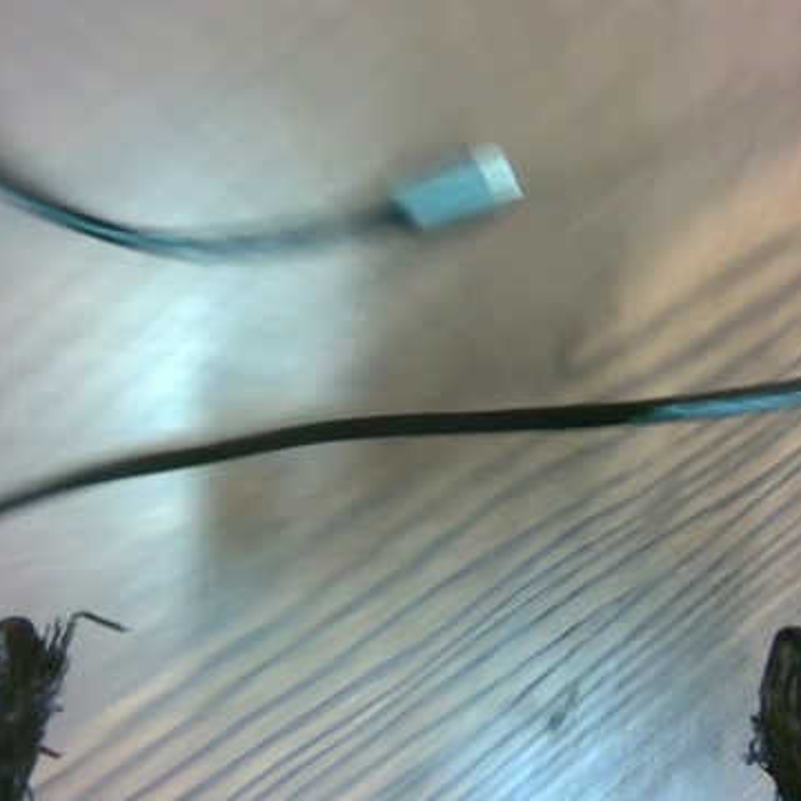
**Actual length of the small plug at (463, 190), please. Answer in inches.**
About 1.2 in

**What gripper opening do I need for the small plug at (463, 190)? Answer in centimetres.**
About 1.6 cm

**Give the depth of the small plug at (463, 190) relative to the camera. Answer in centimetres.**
About 19.1 cm

